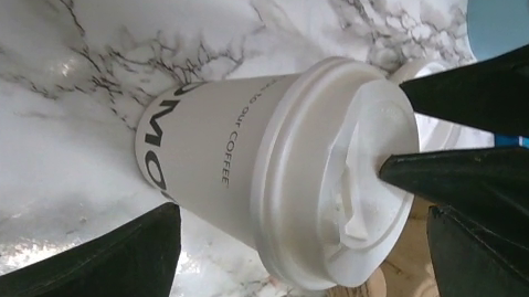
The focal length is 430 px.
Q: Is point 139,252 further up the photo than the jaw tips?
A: No.
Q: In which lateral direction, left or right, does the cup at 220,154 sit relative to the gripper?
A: Left.
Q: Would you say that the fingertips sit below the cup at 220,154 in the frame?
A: Yes.
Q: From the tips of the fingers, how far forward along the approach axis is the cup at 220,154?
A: 0.020 m.
